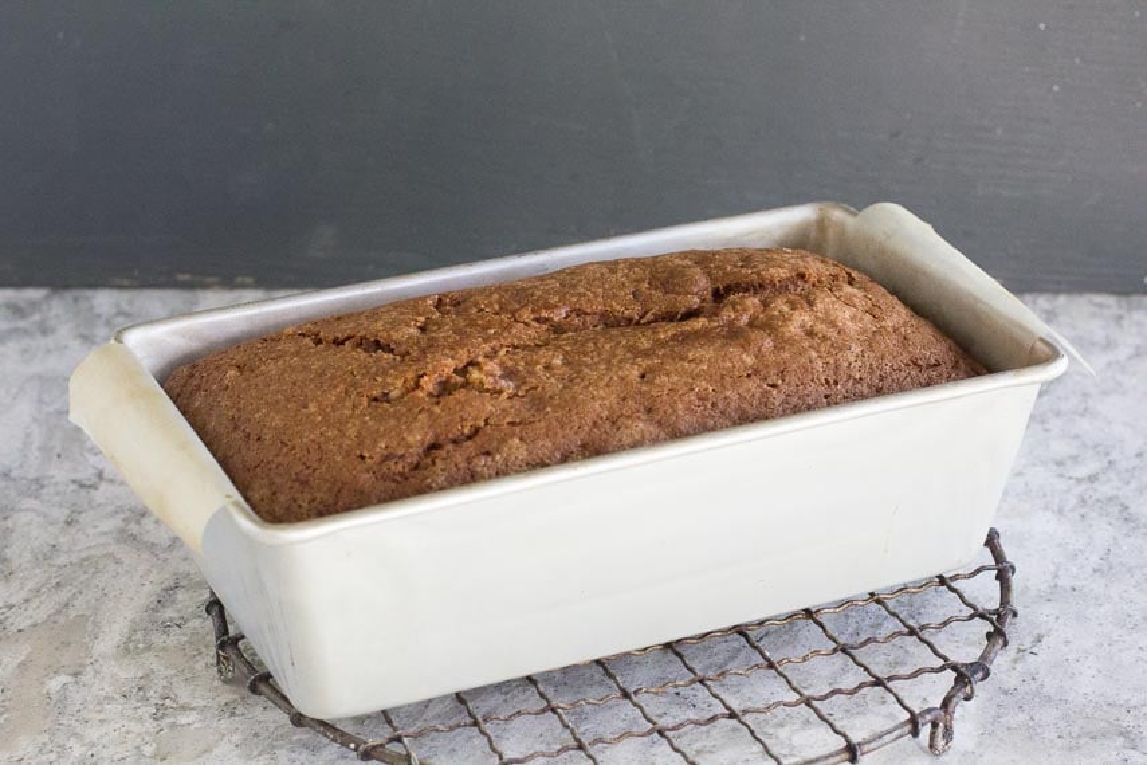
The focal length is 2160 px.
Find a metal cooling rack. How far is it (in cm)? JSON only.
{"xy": [710, 690], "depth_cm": 57.6}
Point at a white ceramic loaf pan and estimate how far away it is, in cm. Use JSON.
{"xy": [608, 506], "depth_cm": 54.7}
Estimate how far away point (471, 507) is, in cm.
53.0
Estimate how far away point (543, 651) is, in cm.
56.7
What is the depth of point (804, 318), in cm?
60.7
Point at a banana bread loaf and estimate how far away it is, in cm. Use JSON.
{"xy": [548, 371], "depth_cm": 58.4}
